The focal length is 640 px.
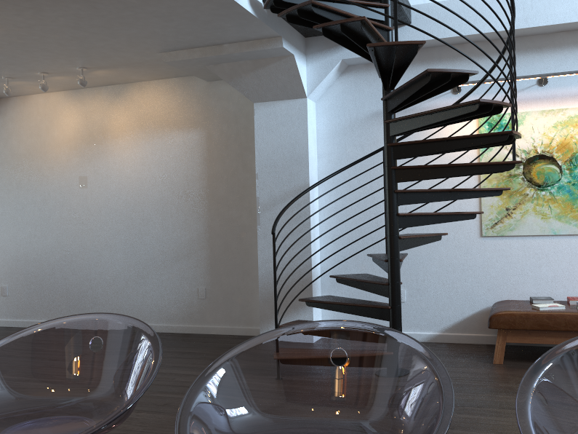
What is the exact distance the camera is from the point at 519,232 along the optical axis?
628cm

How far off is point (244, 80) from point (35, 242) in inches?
143

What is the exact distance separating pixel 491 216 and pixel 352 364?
17.4 feet

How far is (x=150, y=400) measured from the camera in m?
4.61

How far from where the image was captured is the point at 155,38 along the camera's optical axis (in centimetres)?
596

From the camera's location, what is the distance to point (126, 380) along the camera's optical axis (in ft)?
5.20

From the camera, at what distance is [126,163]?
779cm

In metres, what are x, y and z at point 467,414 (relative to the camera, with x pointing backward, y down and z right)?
(-4.10, 1.25, 1.13)

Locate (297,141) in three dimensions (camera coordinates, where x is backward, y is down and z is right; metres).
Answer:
(-6.74, -0.79, 0.09)

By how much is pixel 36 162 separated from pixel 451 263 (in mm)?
5300

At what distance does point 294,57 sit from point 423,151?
197cm

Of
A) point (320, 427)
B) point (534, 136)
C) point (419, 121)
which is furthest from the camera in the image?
point (534, 136)

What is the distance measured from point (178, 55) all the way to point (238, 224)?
1.98 metres

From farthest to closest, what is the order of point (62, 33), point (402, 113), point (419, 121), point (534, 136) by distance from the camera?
point (402, 113) → point (534, 136) → point (62, 33) → point (419, 121)

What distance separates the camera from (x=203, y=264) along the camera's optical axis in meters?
7.44

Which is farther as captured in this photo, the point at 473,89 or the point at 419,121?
the point at 473,89

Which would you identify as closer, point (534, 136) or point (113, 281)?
point (534, 136)

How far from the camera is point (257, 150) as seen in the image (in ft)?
22.6

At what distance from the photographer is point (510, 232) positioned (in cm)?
631

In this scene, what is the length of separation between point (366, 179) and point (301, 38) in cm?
160

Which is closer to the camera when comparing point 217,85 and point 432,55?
point 432,55

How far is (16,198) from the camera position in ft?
27.4

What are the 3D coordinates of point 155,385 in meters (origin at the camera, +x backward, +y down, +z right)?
(-5.05, 1.32, -1.05)
